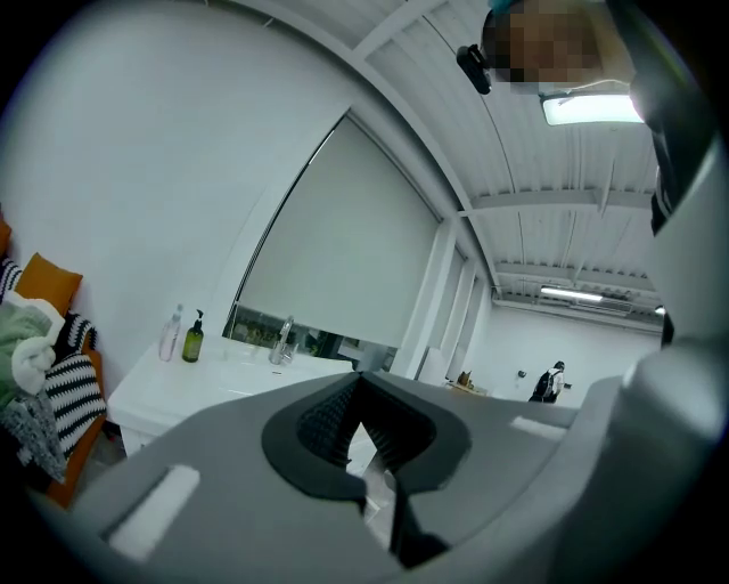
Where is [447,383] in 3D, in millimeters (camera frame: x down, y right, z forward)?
(1385, 1280, 2183)

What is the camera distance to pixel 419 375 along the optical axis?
8.170ft

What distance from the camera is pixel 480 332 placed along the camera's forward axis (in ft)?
11.255

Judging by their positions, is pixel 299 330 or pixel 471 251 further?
pixel 471 251

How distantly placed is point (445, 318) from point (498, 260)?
172.8 cm

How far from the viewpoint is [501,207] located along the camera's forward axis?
1.519 m

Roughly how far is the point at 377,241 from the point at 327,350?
957mm

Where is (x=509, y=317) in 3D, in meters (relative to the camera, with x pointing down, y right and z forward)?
(0.715, 3.812, 3.535)

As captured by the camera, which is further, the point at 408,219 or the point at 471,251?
the point at 471,251

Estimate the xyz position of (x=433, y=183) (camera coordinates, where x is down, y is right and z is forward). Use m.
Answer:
(-1.090, 0.752, 1.516)

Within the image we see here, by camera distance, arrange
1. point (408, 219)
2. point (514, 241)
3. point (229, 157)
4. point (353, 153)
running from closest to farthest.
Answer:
point (229, 157) < point (353, 153) < point (408, 219) < point (514, 241)

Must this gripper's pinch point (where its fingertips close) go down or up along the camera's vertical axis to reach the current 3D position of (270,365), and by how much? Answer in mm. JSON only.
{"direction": "down", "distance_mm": 295}

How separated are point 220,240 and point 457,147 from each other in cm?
205.8

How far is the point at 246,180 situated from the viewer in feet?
1.994

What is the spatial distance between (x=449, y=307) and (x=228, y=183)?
2.881m

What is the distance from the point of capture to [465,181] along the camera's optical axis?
5.320 ft

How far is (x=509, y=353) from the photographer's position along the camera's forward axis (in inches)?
129.01

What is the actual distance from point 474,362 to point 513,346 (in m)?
1.053

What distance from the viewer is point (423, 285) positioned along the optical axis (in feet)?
6.152

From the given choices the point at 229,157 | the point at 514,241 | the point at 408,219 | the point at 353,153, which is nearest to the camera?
the point at 229,157

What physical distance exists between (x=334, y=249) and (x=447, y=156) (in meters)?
1.570

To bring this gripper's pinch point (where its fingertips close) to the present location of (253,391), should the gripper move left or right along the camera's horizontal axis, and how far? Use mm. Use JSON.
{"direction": "left", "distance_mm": 415}

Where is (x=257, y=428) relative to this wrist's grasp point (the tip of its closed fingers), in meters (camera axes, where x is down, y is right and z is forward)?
(-0.003, -0.045, -0.063)

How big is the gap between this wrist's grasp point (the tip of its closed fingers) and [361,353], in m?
1.907

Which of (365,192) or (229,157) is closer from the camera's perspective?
(229,157)

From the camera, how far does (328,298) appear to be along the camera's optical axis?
1.138m

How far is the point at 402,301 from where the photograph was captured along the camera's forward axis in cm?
166.5
